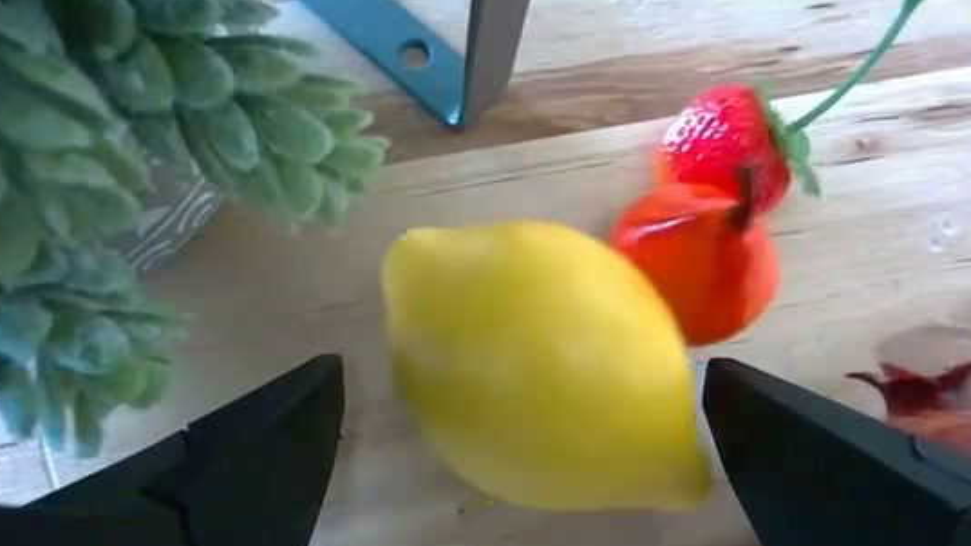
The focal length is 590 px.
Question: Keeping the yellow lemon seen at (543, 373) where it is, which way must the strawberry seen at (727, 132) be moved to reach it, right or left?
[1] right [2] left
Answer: [2] left

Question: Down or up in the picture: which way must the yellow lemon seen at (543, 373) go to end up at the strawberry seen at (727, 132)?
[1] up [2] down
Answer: [1] up

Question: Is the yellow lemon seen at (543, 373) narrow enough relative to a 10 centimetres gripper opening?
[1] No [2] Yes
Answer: [2] Yes

